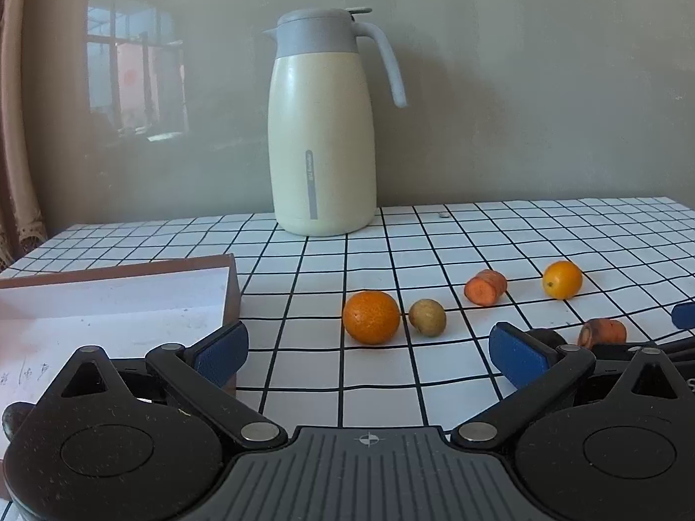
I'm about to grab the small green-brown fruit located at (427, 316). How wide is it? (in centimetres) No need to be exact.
3 cm
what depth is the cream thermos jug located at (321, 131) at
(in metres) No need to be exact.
0.40 m
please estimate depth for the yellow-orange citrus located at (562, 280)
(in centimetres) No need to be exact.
27 cm
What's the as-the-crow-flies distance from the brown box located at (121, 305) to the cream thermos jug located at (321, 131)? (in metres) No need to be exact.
0.27 m
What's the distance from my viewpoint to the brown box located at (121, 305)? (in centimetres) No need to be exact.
27 cm
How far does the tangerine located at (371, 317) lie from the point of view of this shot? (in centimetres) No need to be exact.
24 cm
